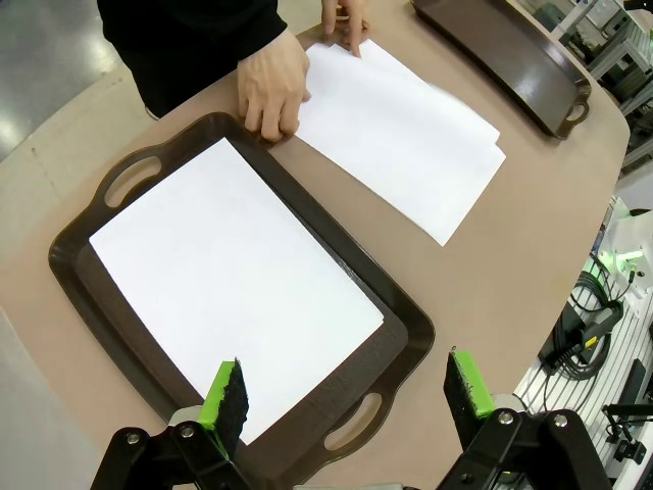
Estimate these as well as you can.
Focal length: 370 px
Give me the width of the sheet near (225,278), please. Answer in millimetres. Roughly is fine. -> 214
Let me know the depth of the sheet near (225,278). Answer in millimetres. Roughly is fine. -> 401
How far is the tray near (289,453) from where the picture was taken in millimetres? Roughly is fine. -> 373
